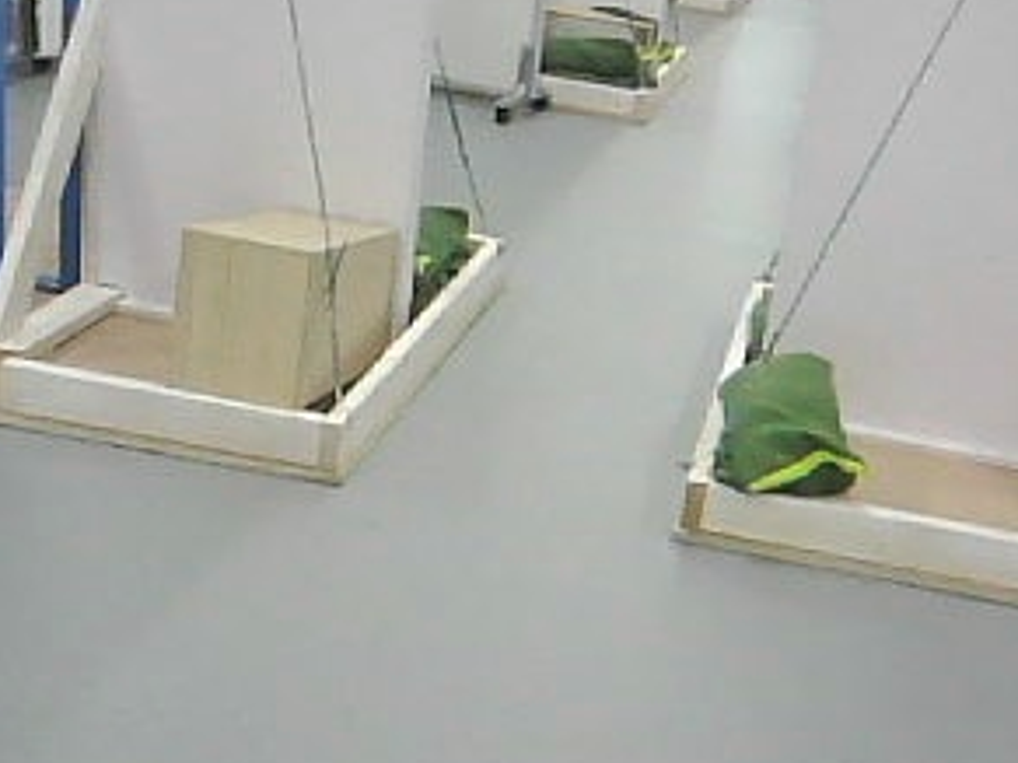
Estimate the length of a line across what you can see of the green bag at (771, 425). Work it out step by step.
Real size ≈ 17.5 cm
Opposite edges: (725, 425), (841, 425)
Size in the image = 841 - 725 = 116 px
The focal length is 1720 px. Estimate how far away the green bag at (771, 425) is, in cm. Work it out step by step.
Distance = focal length × real size / size in the image = 1720 × 17.5 / 116 = 259.5 cm
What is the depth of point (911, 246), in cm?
294.4
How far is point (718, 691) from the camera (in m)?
2.152
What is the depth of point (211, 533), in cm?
238.4
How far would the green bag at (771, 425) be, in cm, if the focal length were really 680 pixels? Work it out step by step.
Distance = focal length × real size / size in the image = 680 × 17.5 / 116 = 102.6 cm
